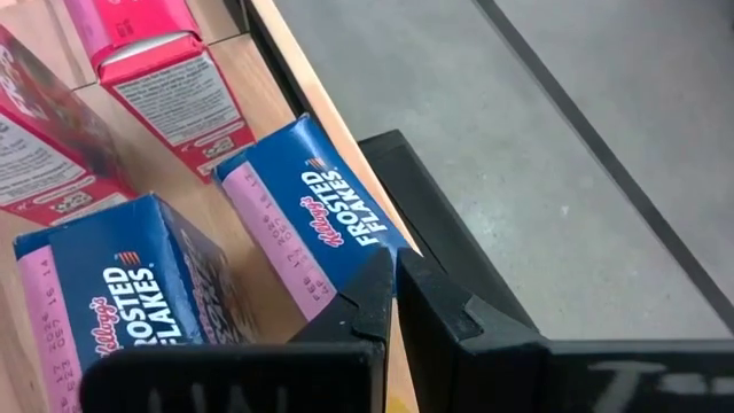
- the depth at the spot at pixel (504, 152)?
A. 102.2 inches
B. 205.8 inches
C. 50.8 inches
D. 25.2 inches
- C. 50.8 inches
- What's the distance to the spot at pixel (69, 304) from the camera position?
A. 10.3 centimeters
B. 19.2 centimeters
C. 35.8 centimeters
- A. 10.3 centimeters
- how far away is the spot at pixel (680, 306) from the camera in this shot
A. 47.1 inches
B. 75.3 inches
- A. 47.1 inches
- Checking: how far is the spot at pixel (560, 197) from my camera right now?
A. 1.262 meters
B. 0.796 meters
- A. 1.262 meters
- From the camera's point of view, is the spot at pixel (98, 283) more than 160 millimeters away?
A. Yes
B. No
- B. No
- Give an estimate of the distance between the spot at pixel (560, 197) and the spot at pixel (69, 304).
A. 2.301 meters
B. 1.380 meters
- B. 1.380 meters
